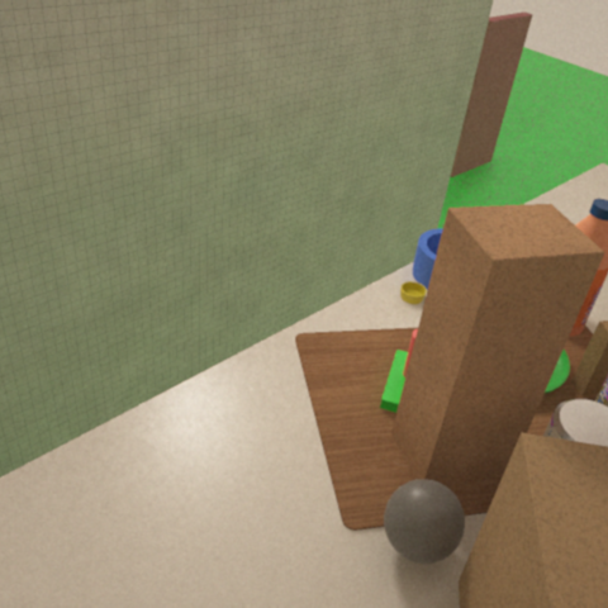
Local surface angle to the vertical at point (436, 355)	0 deg
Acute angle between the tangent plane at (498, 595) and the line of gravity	0 deg
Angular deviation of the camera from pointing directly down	53 deg
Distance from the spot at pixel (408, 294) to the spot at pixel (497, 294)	0.367 metres
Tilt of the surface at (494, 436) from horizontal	90 deg
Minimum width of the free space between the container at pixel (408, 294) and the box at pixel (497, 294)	0.203 metres
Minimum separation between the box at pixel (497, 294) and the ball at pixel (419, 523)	0.020 metres
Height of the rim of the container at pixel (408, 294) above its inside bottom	0.011 metres
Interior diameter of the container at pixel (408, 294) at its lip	0.031 metres
